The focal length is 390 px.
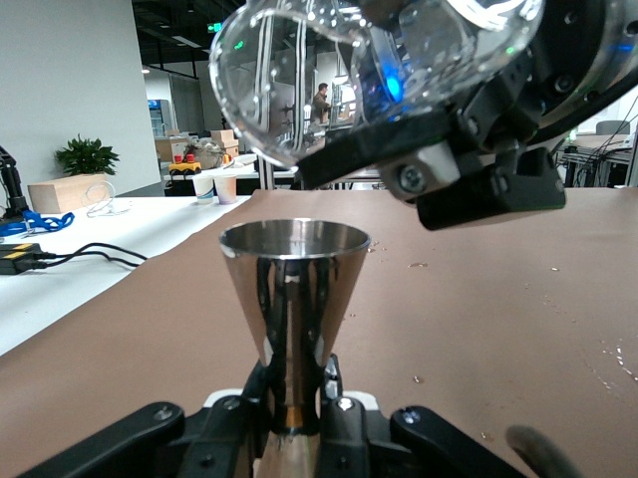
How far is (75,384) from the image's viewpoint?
0.36 metres

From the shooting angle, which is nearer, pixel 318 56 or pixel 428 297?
pixel 318 56

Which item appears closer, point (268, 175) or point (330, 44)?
point (330, 44)

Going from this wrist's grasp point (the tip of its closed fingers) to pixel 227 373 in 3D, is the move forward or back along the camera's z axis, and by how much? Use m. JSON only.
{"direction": "forward", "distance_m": 0.205}

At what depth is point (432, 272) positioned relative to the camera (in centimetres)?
59.4

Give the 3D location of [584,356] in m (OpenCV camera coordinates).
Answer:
(0.257, 0.110, 0.374)

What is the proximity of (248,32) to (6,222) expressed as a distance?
111.5cm

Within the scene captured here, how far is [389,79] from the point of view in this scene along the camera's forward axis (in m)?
0.14

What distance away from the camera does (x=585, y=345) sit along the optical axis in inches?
15.46

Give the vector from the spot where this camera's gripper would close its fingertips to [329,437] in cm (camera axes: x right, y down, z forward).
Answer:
(1.2, -1.3, -6.8)

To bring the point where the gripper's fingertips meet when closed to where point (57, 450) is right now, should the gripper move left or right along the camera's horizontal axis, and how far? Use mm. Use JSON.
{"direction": "left", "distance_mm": 188}

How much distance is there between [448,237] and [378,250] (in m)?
0.16

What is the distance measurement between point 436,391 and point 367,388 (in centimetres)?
5.9

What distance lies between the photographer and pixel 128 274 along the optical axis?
2.086 feet

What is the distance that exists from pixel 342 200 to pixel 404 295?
0.66 meters

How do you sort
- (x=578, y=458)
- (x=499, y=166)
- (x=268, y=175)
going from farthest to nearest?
(x=268, y=175)
(x=578, y=458)
(x=499, y=166)

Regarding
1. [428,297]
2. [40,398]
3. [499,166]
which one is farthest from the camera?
[428,297]

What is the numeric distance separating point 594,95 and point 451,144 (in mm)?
91

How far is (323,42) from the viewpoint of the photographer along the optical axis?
0.14 meters

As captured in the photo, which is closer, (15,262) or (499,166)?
(499,166)

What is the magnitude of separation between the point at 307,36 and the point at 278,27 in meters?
0.01

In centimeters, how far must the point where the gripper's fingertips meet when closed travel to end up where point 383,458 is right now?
6.3

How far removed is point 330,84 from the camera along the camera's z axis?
0.15 meters

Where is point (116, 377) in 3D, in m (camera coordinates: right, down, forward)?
(-0.199, 0.130, 0.370)

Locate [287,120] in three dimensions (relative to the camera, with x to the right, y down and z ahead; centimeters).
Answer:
(-1.4, -4.8, 15.2)

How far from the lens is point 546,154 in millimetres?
180

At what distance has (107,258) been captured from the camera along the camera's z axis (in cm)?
73.8
